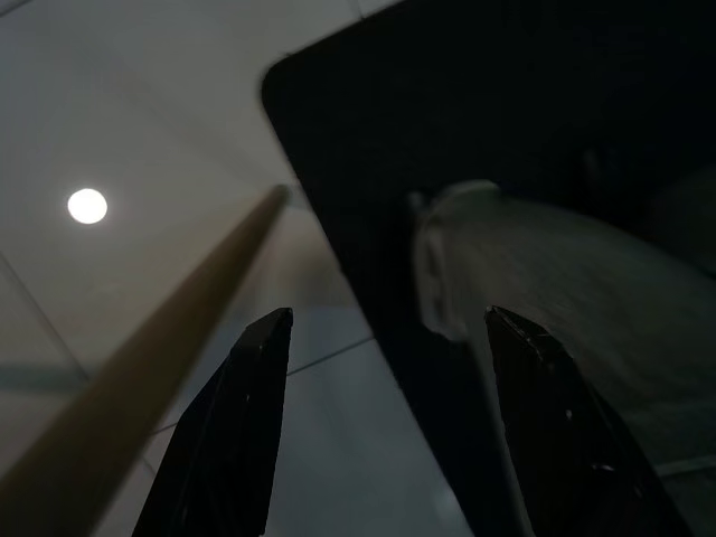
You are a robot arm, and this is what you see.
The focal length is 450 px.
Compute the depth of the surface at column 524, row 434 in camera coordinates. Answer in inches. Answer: 3.5
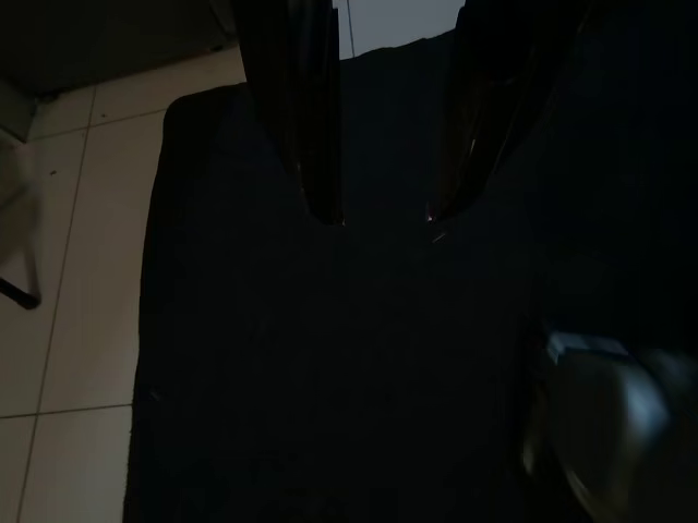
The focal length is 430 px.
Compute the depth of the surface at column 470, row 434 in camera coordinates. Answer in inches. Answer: 17.6
